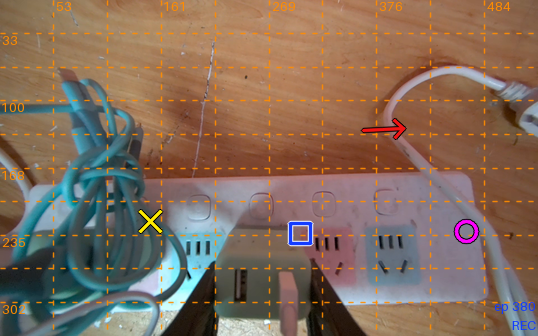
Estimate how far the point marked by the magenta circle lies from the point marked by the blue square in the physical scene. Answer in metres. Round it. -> 0.11 m
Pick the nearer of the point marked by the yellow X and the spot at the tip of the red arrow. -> the point marked by the yellow X
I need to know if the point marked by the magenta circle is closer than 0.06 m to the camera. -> nope
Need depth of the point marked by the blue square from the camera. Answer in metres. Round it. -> 0.13 m
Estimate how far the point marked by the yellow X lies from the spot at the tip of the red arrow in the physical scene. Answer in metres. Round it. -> 0.20 m
